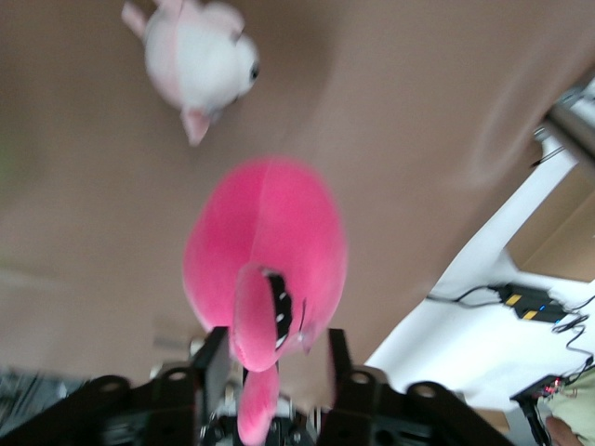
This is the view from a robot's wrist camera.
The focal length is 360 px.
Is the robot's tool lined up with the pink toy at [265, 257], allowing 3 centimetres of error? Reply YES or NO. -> NO
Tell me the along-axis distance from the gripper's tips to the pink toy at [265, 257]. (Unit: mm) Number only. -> 55
